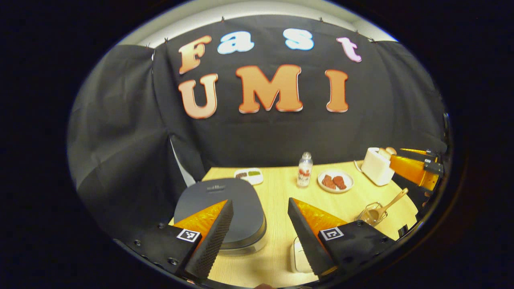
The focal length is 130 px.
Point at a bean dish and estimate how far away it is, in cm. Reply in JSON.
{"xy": [249, 175], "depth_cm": 72.7}
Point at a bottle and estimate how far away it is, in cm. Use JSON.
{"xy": [304, 174], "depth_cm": 52.9}
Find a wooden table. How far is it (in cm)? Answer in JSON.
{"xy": [277, 200], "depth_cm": 51.2}
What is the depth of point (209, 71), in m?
0.63
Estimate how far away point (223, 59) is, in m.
0.59
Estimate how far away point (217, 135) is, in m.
0.82
